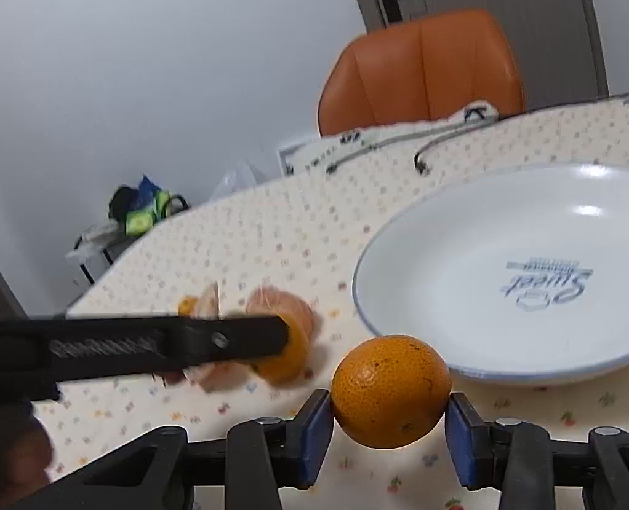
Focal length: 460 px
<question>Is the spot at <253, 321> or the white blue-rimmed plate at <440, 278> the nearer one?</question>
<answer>spot at <253, 321></answer>
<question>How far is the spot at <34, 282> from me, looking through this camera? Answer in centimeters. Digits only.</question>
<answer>258.1</answer>
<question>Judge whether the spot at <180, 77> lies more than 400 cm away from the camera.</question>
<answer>No</answer>
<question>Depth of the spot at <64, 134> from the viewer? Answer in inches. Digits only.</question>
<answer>80.7</answer>
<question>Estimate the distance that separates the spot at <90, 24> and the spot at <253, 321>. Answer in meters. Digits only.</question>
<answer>2.187</answer>
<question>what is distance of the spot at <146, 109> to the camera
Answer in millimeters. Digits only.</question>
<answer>1926</answer>
